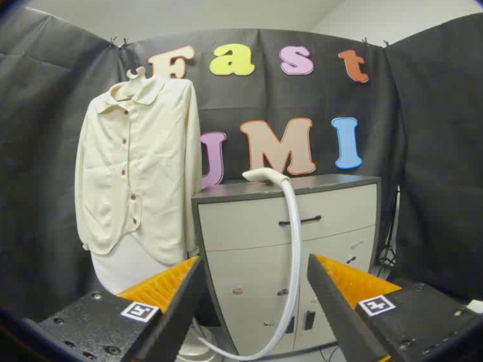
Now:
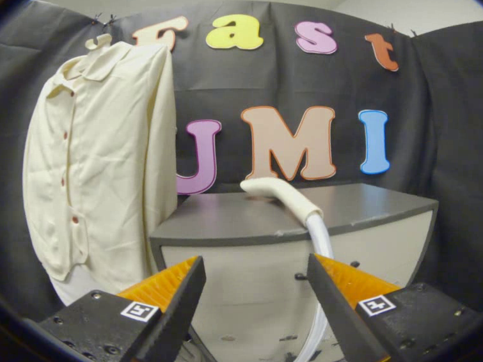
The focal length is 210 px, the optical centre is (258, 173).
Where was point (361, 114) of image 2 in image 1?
[333, 121]
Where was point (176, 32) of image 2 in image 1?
[186, 60]
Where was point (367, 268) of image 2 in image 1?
[330, 223]
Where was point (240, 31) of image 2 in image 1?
[236, 59]
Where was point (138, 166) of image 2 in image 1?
[181, 159]
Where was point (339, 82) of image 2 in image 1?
[315, 96]
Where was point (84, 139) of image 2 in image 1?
[141, 143]
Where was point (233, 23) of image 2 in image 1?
[230, 52]
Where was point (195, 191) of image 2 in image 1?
[208, 184]
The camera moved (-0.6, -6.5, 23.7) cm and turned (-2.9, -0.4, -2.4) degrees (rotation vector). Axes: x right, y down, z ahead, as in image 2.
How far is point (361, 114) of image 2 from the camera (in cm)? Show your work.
Same point in image 1: (333, 121)
Lens distortion: too large to triangulate
Depth ≈ 75.1 cm
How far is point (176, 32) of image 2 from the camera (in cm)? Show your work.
Same point in image 1: (186, 60)
Lens distortion: too large to triangulate
Depth ≈ 64.0 cm
